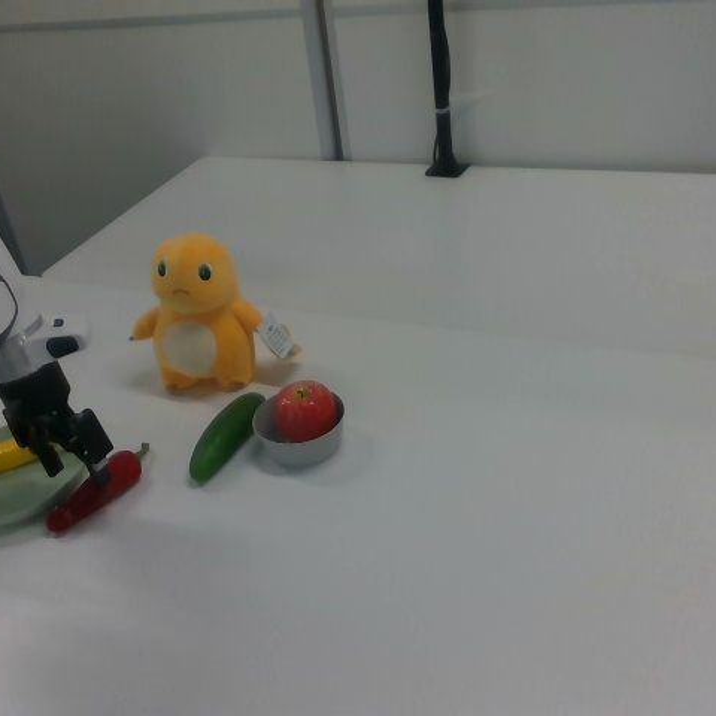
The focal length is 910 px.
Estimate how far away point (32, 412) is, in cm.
102.4
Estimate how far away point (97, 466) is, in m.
1.064
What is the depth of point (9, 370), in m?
0.991
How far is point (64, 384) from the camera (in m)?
1.051
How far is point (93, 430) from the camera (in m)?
1.038
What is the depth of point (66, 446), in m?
1.051
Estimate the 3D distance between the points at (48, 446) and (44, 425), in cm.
7.2
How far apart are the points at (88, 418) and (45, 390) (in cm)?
5.8
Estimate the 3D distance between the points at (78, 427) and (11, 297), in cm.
17.0
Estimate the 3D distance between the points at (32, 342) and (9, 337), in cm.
2.4
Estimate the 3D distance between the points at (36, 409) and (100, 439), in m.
0.080
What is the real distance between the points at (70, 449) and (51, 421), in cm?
4.0
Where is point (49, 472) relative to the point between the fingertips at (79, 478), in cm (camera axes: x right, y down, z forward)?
-4.2, -0.5, 1.7
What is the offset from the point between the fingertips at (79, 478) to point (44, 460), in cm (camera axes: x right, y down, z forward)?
-4.7, -2.1, 0.8
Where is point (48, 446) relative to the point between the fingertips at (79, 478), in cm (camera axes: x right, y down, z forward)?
-4.3, -3.7, 1.3
